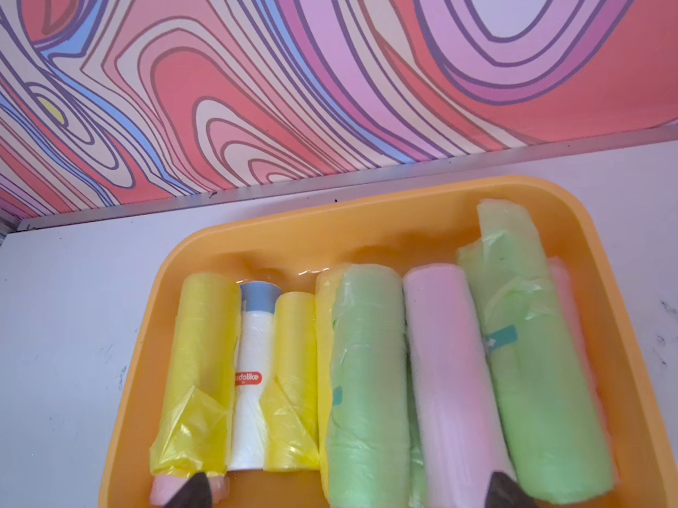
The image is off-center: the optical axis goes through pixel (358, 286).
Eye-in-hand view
If the gripper had to move its fingertip point to the red label, what x, y, z displacement in m along the camera axes (x right, y down, z forward) would that be?
=> (-0.085, 0.019, 0.203)
Using camera axes x right, y down, z forward, what displacement in m would take the gripper's fingertips to the pale green roll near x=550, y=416?
=> (0.107, 0.013, 0.096)
